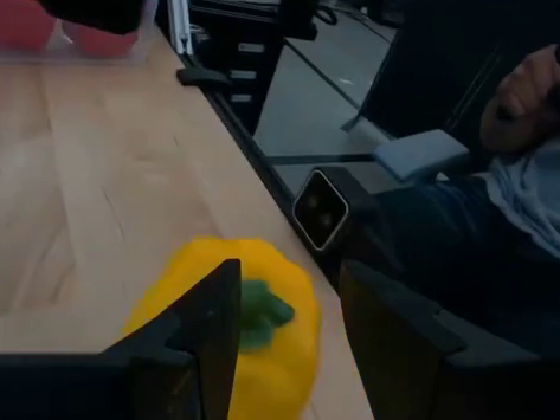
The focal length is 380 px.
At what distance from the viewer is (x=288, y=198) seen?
312 millimetres

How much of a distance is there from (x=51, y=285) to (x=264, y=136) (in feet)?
5.785

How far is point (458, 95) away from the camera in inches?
81.02

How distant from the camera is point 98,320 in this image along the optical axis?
18.9 centimetres

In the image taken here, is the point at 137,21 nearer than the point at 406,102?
Yes

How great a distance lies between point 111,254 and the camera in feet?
0.724

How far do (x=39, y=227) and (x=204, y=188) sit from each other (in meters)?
0.114

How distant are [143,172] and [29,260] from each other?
0.105 m

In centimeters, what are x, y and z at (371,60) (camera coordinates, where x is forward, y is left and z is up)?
(335.9, -78.2, 129.0)

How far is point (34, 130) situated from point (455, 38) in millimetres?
2160

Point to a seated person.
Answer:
(553, 174)

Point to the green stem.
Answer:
[259,307]

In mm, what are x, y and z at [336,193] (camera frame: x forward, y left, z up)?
(245, -35, 10)

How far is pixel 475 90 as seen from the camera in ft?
6.519

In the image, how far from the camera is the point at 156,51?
17.57 inches

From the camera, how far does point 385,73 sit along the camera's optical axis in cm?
225.9

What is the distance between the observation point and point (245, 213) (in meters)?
0.284

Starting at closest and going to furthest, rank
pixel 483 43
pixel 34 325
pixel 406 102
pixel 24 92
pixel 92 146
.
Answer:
1. pixel 34 325
2. pixel 92 146
3. pixel 24 92
4. pixel 483 43
5. pixel 406 102

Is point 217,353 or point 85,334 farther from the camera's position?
point 85,334
